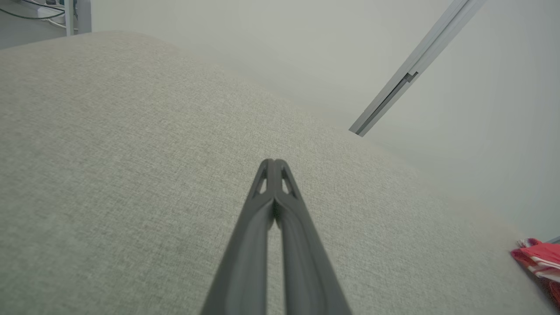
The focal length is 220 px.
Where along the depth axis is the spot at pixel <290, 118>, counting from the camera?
34.9 cm.
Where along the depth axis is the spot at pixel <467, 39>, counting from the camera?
55.6 cm.
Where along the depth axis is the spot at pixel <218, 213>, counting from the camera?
17.2 cm.
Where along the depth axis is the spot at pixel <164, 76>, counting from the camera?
28.5 cm.
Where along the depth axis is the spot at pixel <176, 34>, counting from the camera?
67.2 cm.
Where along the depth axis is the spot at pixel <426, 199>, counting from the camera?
33.3 cm.
